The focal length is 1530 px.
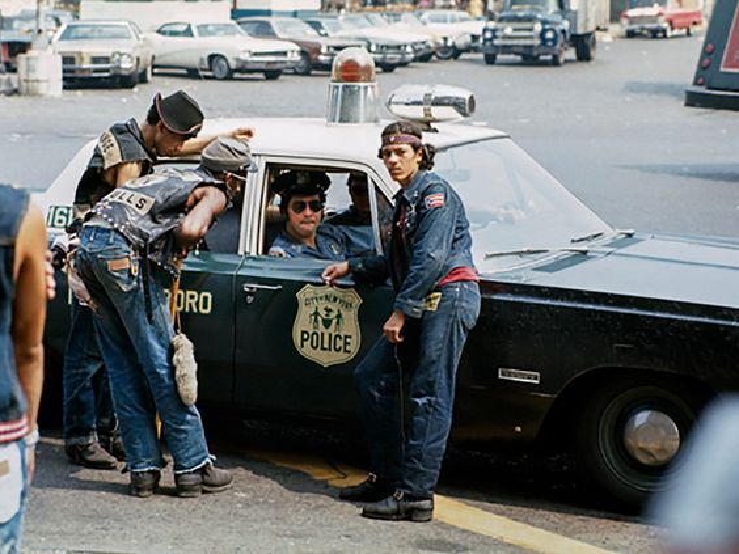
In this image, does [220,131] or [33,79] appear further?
[33,79]

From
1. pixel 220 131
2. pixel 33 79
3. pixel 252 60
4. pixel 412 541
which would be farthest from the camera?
pixel 252 60

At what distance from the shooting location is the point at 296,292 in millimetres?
6290

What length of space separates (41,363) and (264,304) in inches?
111

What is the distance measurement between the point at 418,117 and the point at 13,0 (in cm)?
5016

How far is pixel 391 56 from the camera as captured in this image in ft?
135

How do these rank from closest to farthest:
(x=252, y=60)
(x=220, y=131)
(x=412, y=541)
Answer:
(x=412, y=541) < (x=220, y=131) < (x=252, y=60)

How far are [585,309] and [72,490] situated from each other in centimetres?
222

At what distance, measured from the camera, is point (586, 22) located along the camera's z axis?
43.7 m

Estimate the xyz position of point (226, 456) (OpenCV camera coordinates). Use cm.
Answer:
(-64, 80, 682)

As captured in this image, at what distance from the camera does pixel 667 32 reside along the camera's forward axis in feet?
196

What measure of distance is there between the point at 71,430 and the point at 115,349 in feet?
2.13

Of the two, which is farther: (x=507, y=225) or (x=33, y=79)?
(x=33, y=79)

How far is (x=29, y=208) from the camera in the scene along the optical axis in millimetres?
3353

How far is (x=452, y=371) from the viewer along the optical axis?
5.82 m

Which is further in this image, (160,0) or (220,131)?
(160,0)

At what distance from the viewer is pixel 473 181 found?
22.0 feet

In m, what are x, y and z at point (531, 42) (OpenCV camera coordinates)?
(4.38, -6.34, 41.52)

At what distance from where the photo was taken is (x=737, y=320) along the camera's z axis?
5.58 metres

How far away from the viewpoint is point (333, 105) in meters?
7.23

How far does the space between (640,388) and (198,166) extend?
80.7 inches

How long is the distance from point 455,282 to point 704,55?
44.2 feet

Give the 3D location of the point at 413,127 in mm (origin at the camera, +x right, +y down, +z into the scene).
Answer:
(173, -589, 6049)
